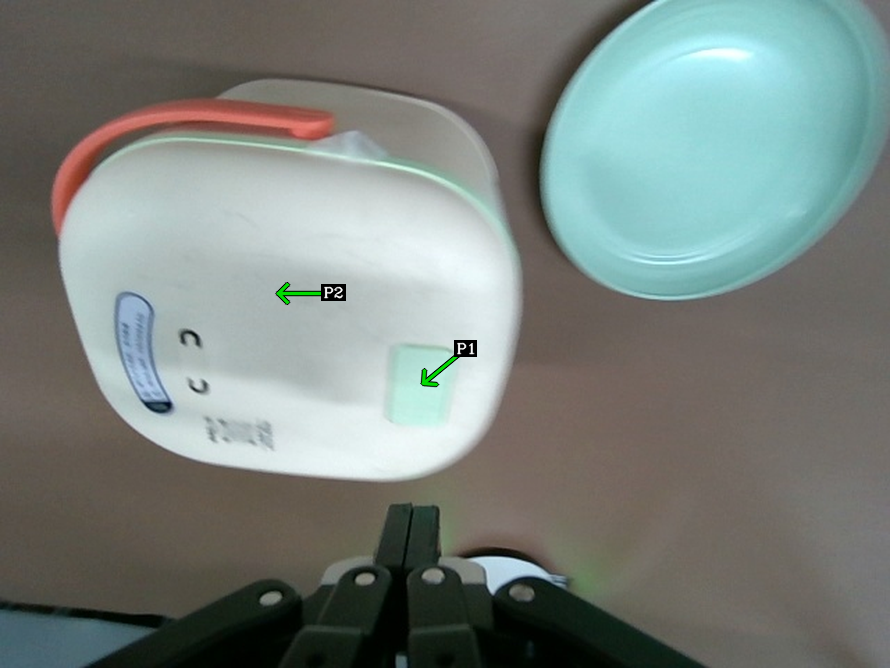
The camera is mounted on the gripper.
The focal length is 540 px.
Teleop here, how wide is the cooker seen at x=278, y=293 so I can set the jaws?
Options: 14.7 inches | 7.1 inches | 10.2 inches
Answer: 7.1 inches
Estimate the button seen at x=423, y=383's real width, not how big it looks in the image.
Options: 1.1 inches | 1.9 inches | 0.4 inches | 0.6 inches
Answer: 1.1 inches
